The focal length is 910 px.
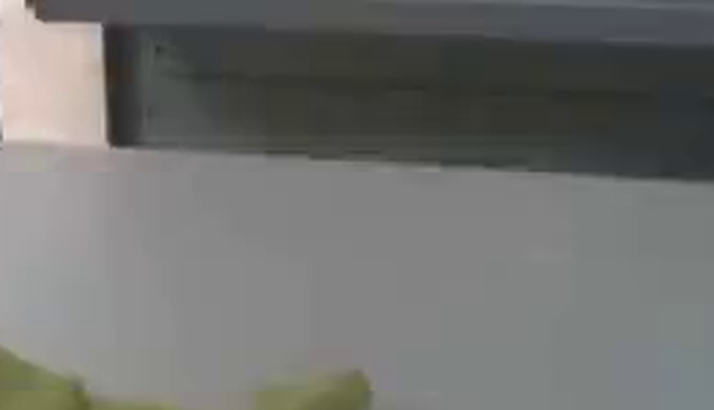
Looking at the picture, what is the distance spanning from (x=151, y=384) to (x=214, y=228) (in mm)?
99

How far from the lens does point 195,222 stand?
0.348 metres

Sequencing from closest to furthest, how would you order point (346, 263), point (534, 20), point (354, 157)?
point (346, 263), point (534, 20), point (354, 157)

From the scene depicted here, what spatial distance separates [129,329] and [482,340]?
0.366 ft

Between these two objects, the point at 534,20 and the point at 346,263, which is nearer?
the point at 346,263

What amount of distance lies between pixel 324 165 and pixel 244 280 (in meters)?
0.100

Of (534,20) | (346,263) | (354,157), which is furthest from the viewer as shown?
(354,157)

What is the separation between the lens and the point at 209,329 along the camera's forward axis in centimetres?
28.4

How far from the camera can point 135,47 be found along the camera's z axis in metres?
1.303

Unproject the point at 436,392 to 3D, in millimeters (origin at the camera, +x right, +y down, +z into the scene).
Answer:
(22, 54, 263)

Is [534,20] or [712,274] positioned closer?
[712,274]

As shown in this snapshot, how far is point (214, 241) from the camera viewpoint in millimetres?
335

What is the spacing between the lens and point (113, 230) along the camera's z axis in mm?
340

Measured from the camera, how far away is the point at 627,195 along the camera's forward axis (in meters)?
0.390

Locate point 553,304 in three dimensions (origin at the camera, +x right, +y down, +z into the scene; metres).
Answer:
(0.064, 0.034, 0.311)

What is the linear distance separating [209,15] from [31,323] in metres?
0.678

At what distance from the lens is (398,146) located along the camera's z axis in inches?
52.56

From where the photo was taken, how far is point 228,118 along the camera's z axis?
133.4 cm

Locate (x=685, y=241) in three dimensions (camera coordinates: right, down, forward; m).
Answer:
(0.120, 0.015, 0.357)

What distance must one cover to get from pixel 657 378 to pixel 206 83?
1.104 meters

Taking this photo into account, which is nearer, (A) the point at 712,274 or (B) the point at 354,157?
(A) the point at 712,274

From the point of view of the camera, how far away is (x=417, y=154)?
1339 mm

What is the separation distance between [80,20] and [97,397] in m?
0.752
